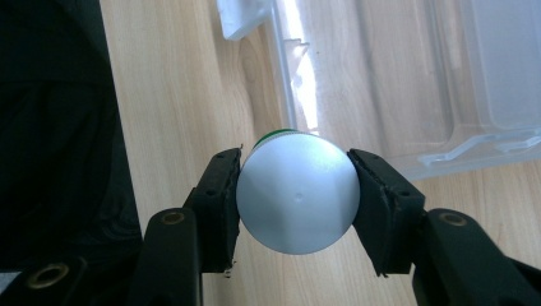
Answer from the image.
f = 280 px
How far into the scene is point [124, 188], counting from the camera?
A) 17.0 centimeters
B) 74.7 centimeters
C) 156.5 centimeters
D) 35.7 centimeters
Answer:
D
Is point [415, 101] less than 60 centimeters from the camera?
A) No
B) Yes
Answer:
B
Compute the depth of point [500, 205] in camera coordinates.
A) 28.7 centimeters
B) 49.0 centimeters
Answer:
A
